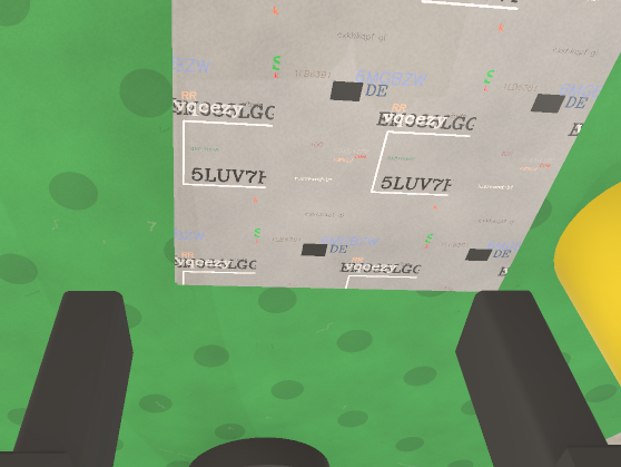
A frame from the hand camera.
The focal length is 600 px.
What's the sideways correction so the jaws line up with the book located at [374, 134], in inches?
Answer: 1.0 inches right, more or less.
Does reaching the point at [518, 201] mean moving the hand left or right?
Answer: It's right for the point at [518, 201].
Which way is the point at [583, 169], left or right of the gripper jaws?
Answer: Hmm, right.
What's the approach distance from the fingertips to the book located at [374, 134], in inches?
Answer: About 2.9 inches.
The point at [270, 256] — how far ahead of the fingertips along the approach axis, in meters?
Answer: About 0.074 meters, forward only.
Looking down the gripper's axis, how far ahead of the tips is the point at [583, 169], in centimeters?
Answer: 11.3 centimeters from the fingertips.
